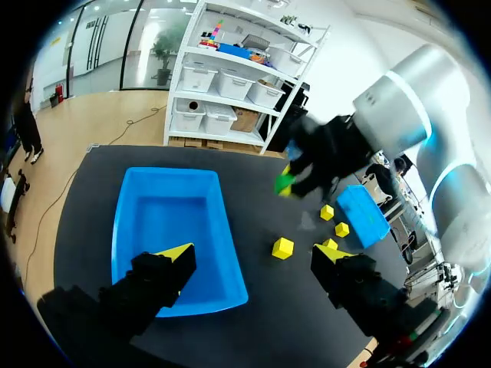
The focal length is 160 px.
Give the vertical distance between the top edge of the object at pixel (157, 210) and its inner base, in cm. 7
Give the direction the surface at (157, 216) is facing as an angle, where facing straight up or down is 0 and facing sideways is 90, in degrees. 0
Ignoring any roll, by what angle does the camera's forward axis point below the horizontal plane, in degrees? 42
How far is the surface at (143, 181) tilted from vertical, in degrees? 0
